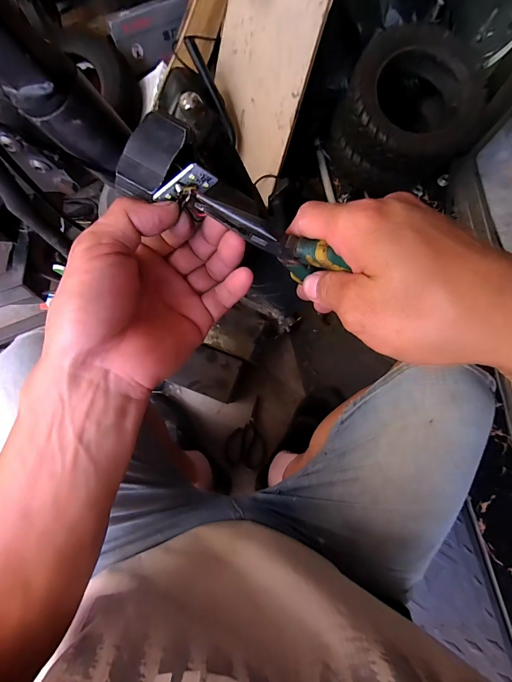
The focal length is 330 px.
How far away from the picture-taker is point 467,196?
788mm

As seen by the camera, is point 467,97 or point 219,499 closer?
point 219,499

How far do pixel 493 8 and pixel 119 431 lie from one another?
949mm

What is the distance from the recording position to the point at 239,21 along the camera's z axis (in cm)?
70.2

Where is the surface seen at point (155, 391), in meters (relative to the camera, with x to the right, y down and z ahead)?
(-0.234, 0.118, 0.779)

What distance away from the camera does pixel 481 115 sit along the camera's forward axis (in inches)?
26.44

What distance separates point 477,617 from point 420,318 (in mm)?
830

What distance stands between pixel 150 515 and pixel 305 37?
2.861 feet

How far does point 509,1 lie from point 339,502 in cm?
89.5

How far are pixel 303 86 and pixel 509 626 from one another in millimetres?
1136

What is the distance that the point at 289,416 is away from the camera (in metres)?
0.790

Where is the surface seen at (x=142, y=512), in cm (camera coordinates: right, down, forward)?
(-14.2, 21.5, 41.7)

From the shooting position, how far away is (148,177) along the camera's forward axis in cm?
20.8

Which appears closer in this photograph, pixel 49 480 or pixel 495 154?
pixel 49 480

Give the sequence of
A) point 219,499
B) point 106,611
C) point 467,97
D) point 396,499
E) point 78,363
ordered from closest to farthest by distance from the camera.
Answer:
1. point 78,363
2. point 106,611
3. point 396,499
4. point 219,499
5. point 467,97

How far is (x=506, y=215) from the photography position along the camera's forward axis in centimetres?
78.8

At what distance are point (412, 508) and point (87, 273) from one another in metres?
0.383

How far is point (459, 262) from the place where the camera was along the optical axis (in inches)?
5.78

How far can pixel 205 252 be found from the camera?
9.99 inches

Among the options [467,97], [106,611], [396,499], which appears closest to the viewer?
[106,611]

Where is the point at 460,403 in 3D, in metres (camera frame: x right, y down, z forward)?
(0.207, 0.063, 0.338)

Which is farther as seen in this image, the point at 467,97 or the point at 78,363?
the point at 467,97

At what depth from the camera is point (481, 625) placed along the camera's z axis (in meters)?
0.652
